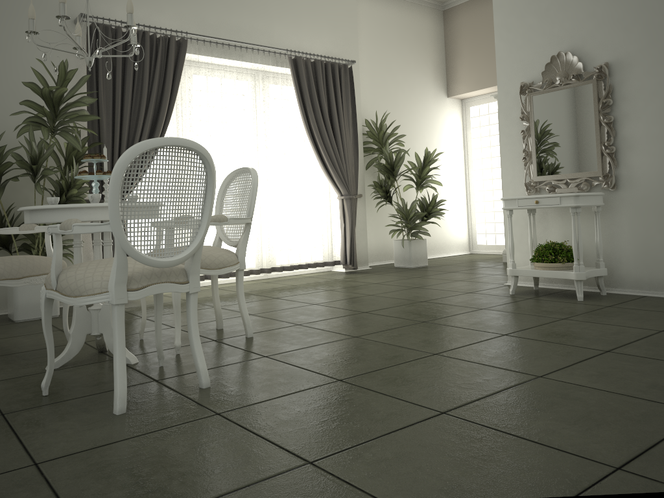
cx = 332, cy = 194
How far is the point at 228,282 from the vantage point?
6489 millimetres

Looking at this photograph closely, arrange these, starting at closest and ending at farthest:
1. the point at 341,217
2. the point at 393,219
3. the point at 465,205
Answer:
1. the point at 341,217
2. the point at 393,219
3. the point at 465,205

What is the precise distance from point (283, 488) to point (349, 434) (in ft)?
1.30

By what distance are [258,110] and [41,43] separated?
2.28 m

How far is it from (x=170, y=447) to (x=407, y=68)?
7.45m

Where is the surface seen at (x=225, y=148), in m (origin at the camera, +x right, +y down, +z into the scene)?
(-1.15, -0.50, 6.19)

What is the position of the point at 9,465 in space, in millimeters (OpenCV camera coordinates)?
(-986, 828, 1749)

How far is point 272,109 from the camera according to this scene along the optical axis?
21.8 ft

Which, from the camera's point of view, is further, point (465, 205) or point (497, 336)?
point (465, 205)

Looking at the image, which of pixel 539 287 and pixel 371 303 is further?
pixel 539 287

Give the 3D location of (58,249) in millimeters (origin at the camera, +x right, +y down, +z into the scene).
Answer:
(-1145, 228, 2392)

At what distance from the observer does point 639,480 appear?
1479 mm

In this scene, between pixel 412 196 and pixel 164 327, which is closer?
pixel 164 327

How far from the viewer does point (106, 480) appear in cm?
162

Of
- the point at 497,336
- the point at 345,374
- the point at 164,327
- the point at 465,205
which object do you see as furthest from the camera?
the point at 465,205

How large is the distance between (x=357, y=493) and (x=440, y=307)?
2856 mm

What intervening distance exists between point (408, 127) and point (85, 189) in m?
5.00

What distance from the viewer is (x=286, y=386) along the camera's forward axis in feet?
8.02

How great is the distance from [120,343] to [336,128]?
16.3 feet

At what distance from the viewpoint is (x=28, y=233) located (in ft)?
11.4

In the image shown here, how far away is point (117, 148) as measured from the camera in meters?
5.29

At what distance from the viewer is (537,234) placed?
16.7ft

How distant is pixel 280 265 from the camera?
257 inches
